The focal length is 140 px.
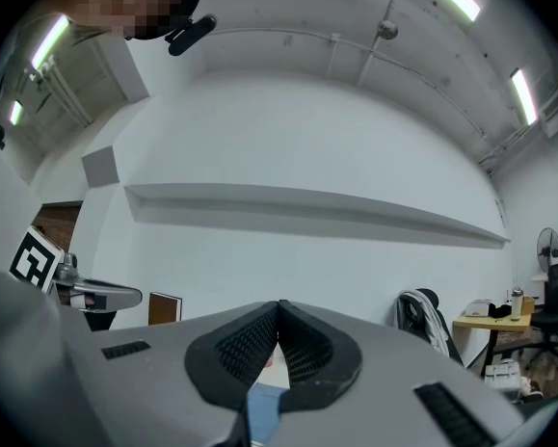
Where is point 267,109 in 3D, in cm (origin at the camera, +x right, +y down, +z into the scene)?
(-7.0, -70.2, 76.7)

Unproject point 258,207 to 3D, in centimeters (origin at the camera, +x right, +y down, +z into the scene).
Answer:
(-9.9, -7.8, 70.6)

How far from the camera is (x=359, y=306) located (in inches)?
22.70

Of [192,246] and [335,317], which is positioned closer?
[335,317]

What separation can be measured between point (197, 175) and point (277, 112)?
1.992ft

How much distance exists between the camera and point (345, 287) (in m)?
0.605

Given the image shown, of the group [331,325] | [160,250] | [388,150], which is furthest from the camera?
[388,150]

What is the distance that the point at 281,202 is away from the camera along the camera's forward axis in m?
0.699

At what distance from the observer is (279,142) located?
662 millimetres

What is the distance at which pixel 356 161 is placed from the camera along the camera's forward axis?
2.177 feet

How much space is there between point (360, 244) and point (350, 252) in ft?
0.264

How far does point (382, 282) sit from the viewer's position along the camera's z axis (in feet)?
2.032

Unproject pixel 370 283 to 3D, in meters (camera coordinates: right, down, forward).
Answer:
(0.452, 0.294, 0.616)

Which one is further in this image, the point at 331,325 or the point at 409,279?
the point at 409,279

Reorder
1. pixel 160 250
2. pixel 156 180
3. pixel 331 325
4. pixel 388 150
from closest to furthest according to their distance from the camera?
pixel 331 325
pixel 156 180
pixel 160 250
pixel 388 150

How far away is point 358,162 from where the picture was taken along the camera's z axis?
66.2 centimetres

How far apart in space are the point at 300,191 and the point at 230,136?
0.458 m

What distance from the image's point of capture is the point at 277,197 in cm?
65.6

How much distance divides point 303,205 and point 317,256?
258mm

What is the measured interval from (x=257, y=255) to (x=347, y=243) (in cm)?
43.7

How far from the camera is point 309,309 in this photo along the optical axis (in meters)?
0.089

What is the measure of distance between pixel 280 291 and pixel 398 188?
78.7 cm

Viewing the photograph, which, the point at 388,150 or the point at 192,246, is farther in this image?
the point at 388,150
